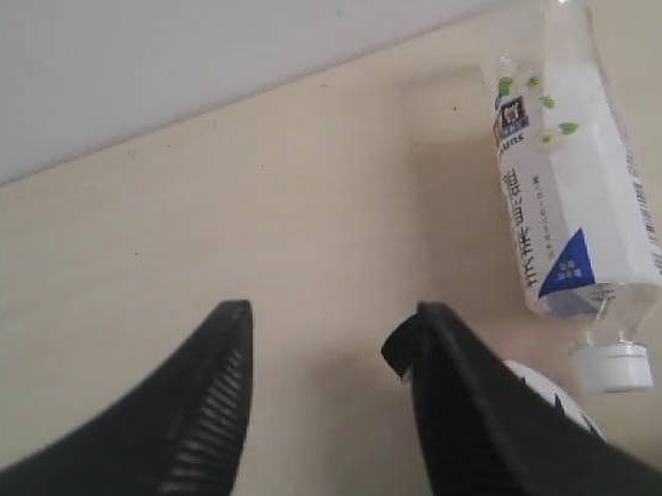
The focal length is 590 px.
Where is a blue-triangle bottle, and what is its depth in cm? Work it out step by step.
Location: (577, 200)
Opposite edges: (532, 18), (621, 391)
Apparent span = sqrt((621 - 532)**2 + (391 - 18)**2) = 383 px
Physical span ~ 19.0 cm
Distance from the camera = focal length * physical span / apparent span = 590 * 19.0 / 383 = 29.3 cm
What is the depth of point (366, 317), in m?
0.329
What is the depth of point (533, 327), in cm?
30.9
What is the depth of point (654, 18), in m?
0.386
